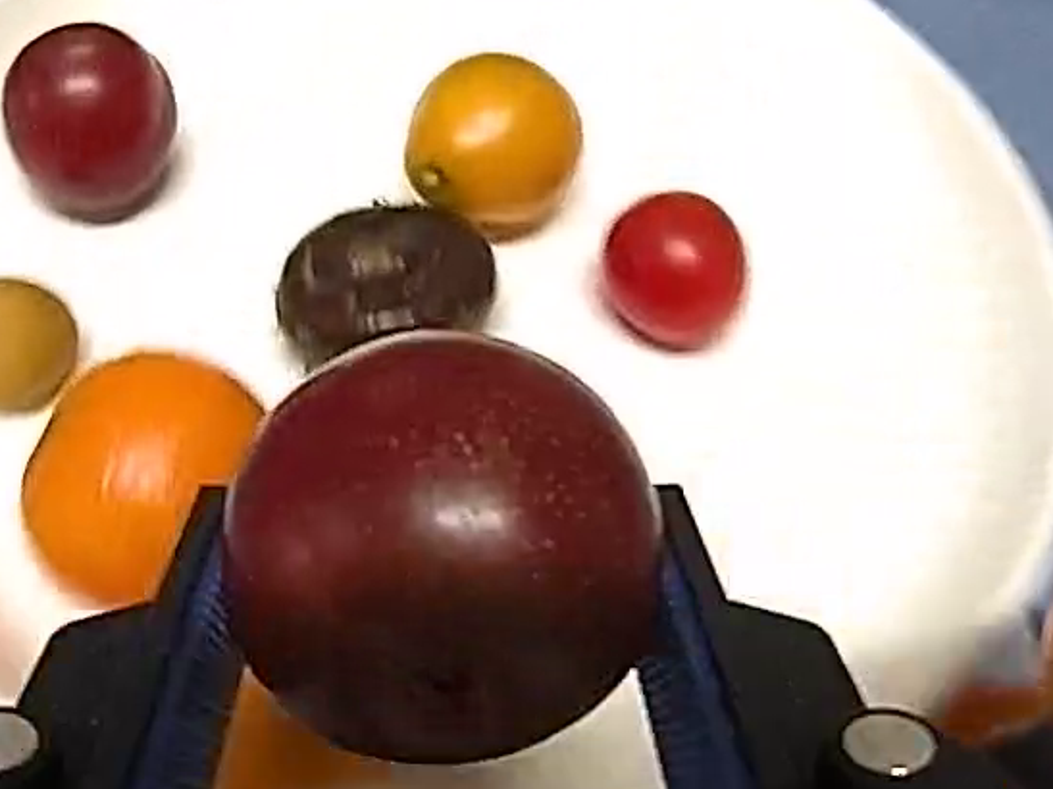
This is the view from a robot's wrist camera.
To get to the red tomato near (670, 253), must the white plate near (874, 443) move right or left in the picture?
Left
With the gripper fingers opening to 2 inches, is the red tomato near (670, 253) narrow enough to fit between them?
Yes
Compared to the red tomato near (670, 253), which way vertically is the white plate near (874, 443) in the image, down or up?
Down
